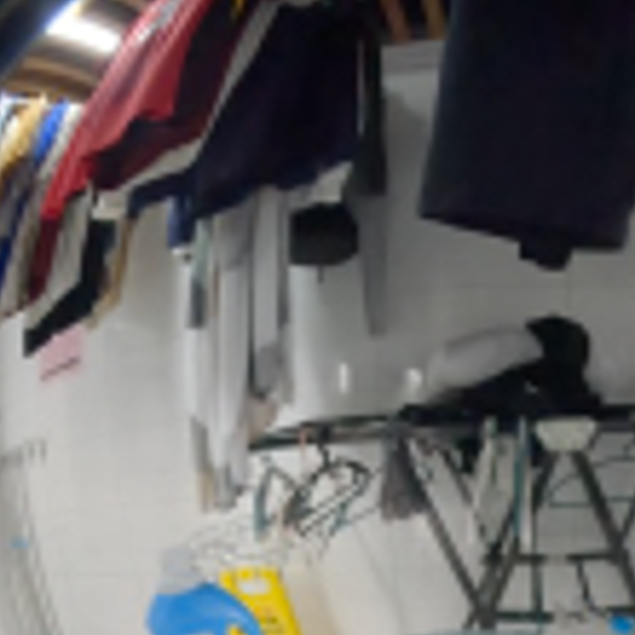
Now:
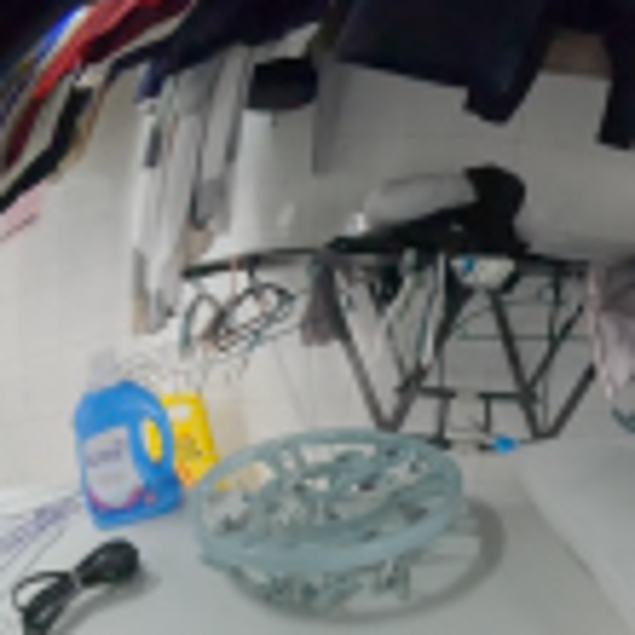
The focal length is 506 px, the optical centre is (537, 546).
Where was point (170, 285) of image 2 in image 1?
[236, 460]
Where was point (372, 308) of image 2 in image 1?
[451, 478]
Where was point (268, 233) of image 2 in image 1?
[329, 398]
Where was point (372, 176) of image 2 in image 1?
[429, 335]
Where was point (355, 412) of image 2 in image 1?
[444, 585]
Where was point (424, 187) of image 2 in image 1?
[488, 345]
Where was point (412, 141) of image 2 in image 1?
[464, 294]
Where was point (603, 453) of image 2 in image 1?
out of view
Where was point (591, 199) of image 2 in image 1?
out of view
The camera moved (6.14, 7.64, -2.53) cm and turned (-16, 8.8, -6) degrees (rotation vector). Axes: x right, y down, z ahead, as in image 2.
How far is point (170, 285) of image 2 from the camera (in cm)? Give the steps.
In image 1: (236, 460)
Lens distortion: too large to triangulate
Estimated depth: about 72.5 cm
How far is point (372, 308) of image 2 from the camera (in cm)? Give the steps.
In image 1: (451, 478)
Lens distortion: too large to triangulate
Estimated depth: about 141.6 cm
